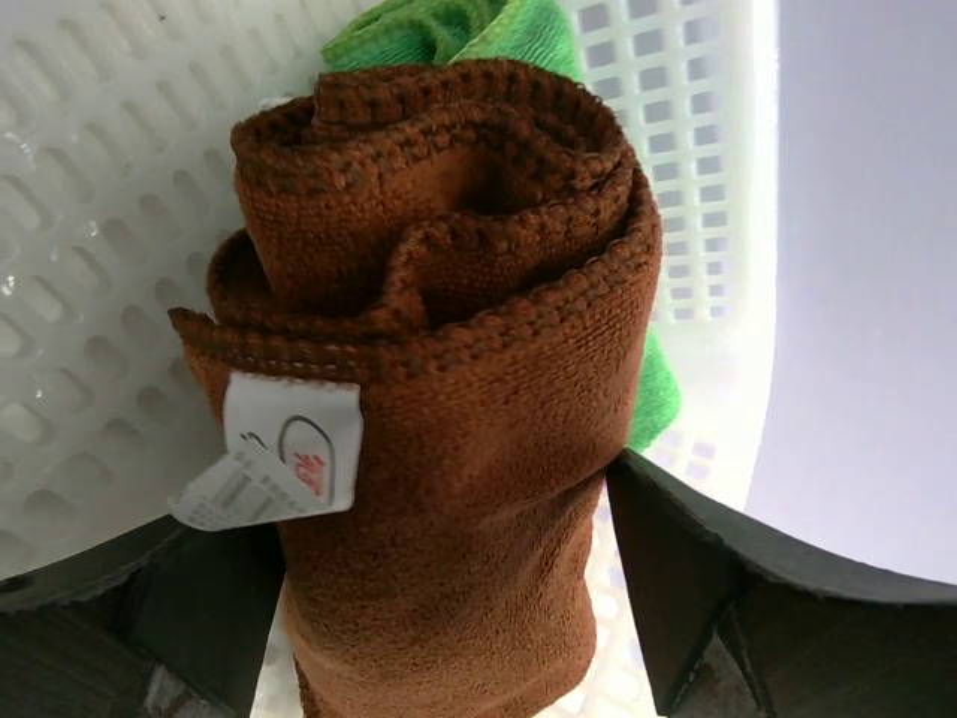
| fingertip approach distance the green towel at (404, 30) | 6.3 centimetres |
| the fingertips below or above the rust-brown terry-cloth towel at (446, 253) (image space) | Below |
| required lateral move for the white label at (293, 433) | Left |
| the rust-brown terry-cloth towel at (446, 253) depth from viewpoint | 8.1 centimetres |
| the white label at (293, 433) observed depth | 7.6 centimetres |
